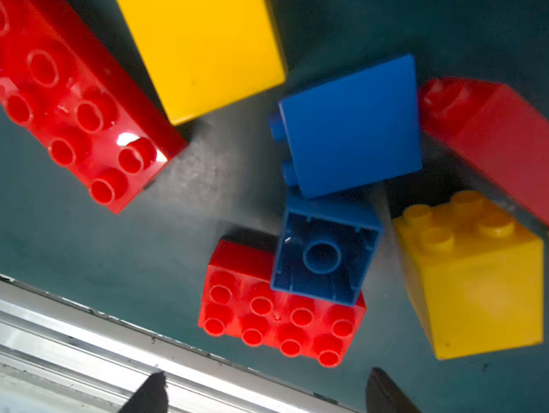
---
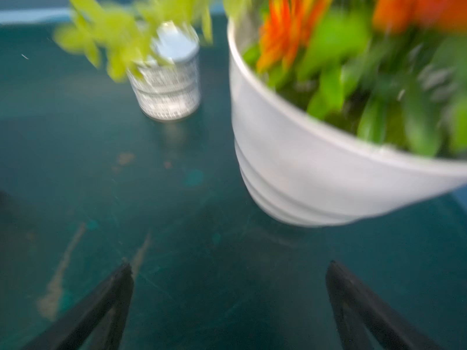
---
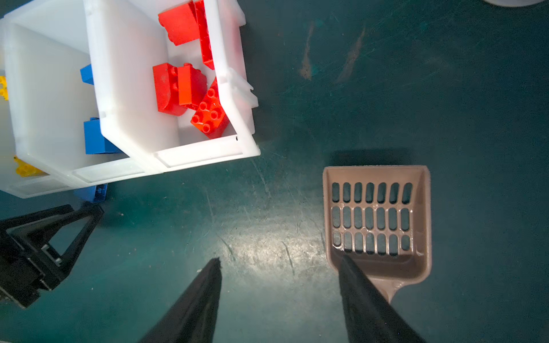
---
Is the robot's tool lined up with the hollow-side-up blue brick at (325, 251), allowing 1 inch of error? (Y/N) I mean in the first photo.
N
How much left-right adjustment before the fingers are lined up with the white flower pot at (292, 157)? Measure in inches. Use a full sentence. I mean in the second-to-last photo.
Taken left-right from the claw, the white flower pot at (292, 157) is located 1.1 inches to the right.
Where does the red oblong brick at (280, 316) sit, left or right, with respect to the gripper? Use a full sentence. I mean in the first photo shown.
For alignment with the red oblong brick at (280, 316), the direction of travel is right.
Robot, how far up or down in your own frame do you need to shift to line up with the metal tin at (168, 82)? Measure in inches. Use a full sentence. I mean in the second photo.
The TCP, moving up or down in the tool frame to center on the metal tin at (168, 82), needs to go 2.6 inches up.
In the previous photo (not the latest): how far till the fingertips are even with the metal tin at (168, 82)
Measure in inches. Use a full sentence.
The along-axis distance from the fingertips to the metal tin at (168, 82) works out to 5.3 inches.
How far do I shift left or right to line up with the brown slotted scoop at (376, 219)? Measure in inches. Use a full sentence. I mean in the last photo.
Seen from the wrist camera, the brown slotted scoop at (376, 219) is offset from the fingertips by 4.1 inches to the right.
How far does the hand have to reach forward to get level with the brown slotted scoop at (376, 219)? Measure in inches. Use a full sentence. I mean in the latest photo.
Along the tool axis, the brown slotted scoop at (376, 219) sits beyond the tool tip by 3.4 inches.
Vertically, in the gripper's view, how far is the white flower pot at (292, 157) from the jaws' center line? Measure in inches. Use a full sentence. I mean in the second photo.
The gripper's vertical error to the white flower pot at (292, 157), expressed in its own frame, is 2.1 inches up.
